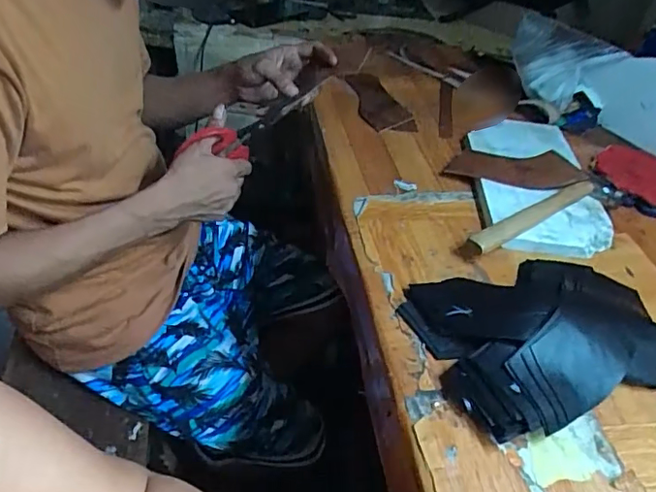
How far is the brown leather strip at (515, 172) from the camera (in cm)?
71.7
